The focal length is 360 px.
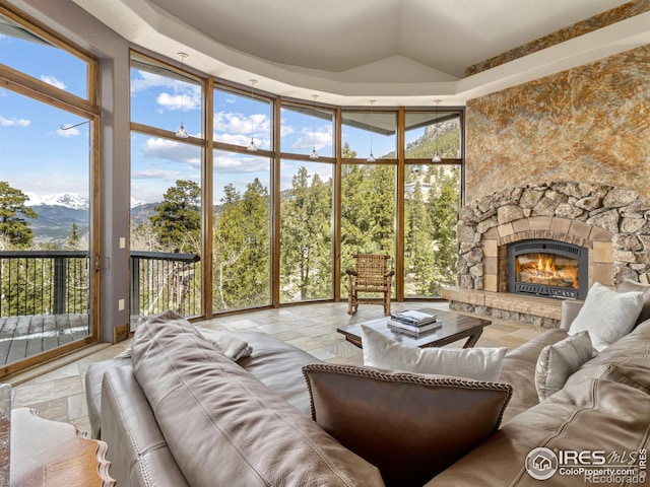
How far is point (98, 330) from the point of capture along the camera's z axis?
3.67 m

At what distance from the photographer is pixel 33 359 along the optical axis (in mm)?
3027

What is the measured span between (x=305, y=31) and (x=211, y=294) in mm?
3527

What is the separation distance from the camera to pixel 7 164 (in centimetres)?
288

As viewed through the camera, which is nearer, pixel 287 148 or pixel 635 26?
pixel 635 26

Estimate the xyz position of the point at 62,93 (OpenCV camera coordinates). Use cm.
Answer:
(-233, -133, 323)

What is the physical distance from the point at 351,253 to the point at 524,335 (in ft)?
8.89

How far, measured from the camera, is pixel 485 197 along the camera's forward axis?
17.5 feet

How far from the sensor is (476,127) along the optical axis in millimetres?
5422

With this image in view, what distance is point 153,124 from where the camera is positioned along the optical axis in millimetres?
4148

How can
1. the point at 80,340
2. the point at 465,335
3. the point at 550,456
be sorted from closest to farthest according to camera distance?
the point at 550,456, the point at 465,335, the point at 80,340

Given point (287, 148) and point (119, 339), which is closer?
point (119, 339)

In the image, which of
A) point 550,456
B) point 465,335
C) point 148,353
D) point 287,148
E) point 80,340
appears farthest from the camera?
point 287,148

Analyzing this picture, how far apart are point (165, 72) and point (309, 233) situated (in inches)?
112

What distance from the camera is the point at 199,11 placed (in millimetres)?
3938

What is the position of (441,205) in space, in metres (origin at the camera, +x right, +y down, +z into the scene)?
(1.89, -0.62, 5.90)

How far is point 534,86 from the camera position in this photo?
188 inches

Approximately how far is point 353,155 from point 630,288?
13.5 feet

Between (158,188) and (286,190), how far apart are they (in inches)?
73.1

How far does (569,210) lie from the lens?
4.48 metres

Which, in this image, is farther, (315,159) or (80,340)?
(315,159)

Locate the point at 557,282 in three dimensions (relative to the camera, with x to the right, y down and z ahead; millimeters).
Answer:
(3045, 513, 4777)

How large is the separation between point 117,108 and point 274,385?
344cm
